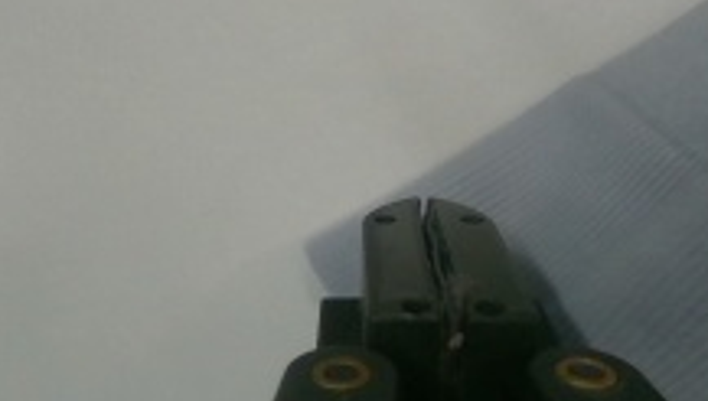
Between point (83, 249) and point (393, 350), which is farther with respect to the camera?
point (83, 249)

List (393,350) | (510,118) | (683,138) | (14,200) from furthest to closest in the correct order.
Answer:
(14,200) > (510,118) > (683,138) > (393,350)

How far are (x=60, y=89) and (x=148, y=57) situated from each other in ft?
0.069

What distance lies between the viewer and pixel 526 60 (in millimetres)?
135

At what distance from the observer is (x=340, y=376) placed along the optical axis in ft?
0.233

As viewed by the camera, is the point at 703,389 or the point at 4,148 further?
the point at 4,148

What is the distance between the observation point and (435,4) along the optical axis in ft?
0.477

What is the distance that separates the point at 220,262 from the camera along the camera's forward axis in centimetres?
12.9

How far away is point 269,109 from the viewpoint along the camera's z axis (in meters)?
0.142

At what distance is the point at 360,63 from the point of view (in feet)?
0.468

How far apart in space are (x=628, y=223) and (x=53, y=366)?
10.0cm

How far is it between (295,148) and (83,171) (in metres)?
0.045

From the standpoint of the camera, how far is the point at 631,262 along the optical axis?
3.74 inches

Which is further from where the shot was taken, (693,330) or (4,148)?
(4,148)

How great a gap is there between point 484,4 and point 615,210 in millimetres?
61

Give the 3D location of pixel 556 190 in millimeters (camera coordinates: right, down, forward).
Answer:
(30, -1, 104)

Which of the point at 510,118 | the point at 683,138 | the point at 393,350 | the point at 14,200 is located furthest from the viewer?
the point at 14,200

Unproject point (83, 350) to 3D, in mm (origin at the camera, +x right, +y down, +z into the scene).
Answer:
(-49, 27, 127)

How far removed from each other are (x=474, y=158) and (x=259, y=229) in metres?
0.042

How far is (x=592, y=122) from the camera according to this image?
10.8 centimetres

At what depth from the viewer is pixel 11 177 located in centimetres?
14.8

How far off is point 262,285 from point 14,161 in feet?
0.213

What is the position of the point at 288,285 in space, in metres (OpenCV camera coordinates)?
(-0.011, 0.015, 0.125)
